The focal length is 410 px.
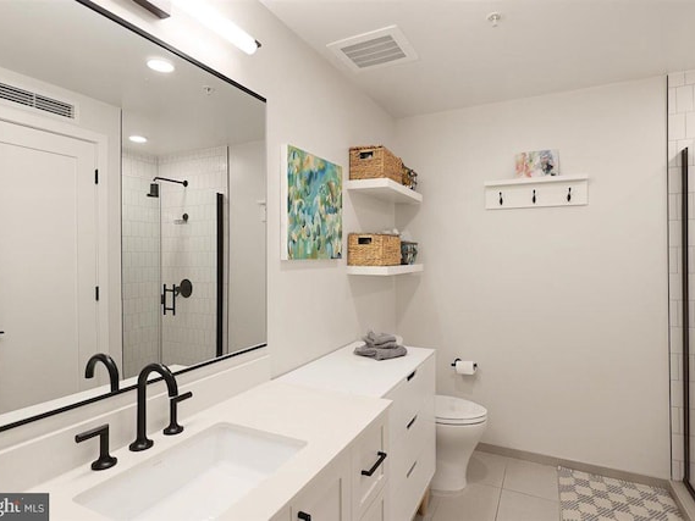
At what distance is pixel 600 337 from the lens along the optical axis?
2604mm

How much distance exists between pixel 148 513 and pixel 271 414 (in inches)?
17.4

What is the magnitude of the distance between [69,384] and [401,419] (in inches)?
48.5

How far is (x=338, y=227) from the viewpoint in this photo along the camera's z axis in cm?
234

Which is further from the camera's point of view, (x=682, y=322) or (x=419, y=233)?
(x=419, y=233)

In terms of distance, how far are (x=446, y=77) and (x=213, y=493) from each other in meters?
2.43

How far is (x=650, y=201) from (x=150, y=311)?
281cm

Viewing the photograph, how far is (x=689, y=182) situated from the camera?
225 centimetres

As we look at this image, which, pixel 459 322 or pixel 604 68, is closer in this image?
pixel 604 68

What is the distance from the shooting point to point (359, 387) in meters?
1.67

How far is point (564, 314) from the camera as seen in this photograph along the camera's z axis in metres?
2.69

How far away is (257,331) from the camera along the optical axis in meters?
1.76

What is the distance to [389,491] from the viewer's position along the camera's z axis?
1560 mm

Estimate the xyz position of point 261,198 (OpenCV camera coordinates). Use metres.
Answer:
(-0.37, -0.27, 1.78)

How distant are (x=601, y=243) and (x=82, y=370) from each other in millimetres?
2815

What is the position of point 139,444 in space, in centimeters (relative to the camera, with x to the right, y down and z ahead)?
(-59, 53, 117)

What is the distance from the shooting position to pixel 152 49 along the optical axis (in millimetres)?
1321

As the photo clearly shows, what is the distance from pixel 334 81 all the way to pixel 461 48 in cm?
71

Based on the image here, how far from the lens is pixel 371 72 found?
242 cm

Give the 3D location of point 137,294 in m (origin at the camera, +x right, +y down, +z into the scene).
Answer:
(-0.67, 0.11, 1.31)

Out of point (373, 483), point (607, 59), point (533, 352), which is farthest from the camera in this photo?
point (533, 352)

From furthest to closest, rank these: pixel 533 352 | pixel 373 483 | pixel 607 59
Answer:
pixel 533 352, pixel 607 59, pixel 373 483
